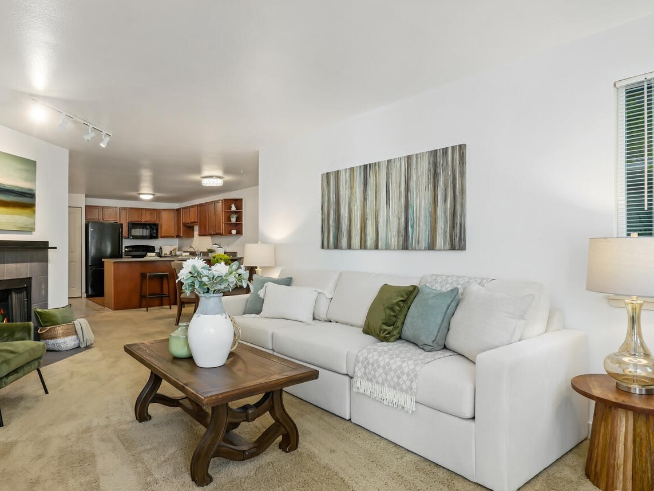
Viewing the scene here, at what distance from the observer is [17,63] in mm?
2534

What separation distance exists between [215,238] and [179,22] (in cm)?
683

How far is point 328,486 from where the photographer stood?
192 cm

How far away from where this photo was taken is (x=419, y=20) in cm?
227

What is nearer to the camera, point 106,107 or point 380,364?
point 380,364

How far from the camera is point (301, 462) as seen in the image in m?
2.12

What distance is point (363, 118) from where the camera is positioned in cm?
385

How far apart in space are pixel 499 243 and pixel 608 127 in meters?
0.90

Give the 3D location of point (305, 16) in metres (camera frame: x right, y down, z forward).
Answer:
(-0.12, -1.21, 2.17)

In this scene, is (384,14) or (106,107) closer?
(384,14)

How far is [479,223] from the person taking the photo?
10.0ft

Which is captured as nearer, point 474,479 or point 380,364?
point 474,479

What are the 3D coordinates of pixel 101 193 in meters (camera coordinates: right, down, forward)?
(-4.78, -1.09, 8.29)

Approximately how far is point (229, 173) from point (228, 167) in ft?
1.59

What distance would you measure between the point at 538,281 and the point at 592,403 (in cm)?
75

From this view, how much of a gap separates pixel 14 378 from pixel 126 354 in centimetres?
160

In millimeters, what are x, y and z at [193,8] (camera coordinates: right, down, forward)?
(-688, -1213, 2046)

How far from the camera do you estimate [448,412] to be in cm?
209

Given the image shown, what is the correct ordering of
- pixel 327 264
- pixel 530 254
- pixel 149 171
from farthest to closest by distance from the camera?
1. pixel 149 171
2. pixel 327 264
3. pixel 530 254

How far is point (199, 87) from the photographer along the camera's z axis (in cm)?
306

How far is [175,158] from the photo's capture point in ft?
17.4

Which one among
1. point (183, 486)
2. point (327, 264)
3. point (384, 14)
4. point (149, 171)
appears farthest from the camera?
point (149, 171)

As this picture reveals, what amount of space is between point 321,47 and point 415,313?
1.76 metres
